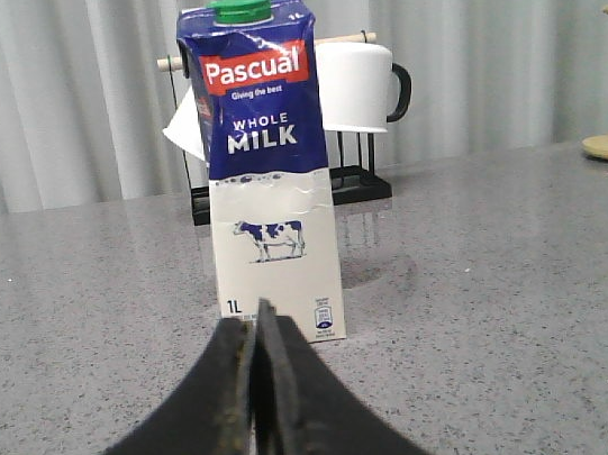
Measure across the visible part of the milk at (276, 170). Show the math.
Actual span ≈ 6.5 cm
Edges: (209, 177), (327, 165)
Span in pixels = √((327 - 209)² + (177 - 165)²) = 119 px
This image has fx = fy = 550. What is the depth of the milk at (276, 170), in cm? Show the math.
Distance from the camera = focal length × actual span / span in pixels = 550 × 6.5 / 119 = 30.0 cm
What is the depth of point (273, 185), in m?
0.304
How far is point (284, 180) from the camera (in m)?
0.304
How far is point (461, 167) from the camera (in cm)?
72.5
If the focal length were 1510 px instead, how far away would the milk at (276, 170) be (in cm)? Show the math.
Distance from the camera = focal length × actual span / span in pixels = 1510 × 6.5 / 119 = 82.5 cm
